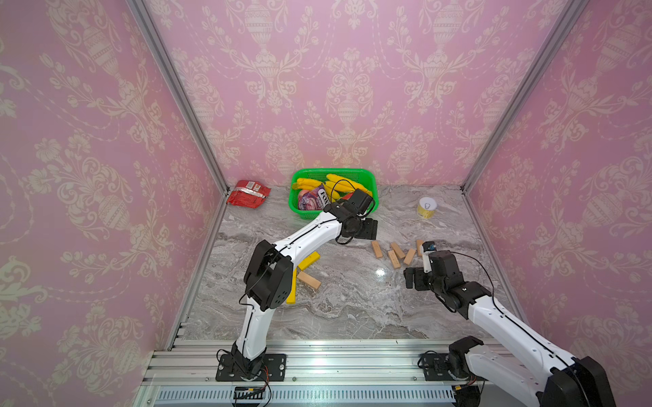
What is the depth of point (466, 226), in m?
1.09
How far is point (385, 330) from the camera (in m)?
0.82
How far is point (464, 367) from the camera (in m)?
0.65
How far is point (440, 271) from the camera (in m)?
0.66
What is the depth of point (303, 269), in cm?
95.3
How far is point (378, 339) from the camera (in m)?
0.81
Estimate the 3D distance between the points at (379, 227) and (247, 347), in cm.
67.7
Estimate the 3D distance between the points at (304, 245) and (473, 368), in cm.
52.2
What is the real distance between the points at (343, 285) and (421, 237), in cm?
39.3
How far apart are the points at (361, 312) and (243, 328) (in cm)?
40.3
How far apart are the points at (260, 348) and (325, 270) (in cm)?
37.2
